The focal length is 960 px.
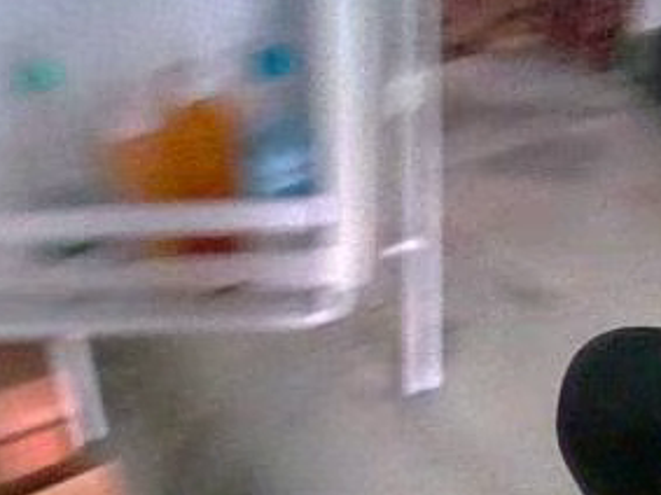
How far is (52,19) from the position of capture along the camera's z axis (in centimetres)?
71.0

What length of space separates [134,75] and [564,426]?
67.3 centimetres

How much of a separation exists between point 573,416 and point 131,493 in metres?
0.949

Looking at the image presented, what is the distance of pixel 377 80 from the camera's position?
747 mm

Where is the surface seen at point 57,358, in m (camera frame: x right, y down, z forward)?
(-0.261, 0.106, 0.892)

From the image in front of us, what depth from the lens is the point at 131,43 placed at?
72.3 centimetres

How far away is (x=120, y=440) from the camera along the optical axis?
1.046m

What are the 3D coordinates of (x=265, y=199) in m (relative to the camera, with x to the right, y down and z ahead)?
(-0.050, -0.035, 0.734)

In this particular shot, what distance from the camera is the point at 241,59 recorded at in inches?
28.49

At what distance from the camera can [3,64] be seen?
730 millimetres

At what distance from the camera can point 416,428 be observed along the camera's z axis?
3.506 ft

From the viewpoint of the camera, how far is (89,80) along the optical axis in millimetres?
738

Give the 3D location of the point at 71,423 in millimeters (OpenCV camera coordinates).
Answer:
(-256, 175, 919)

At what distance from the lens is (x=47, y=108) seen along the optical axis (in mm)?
719
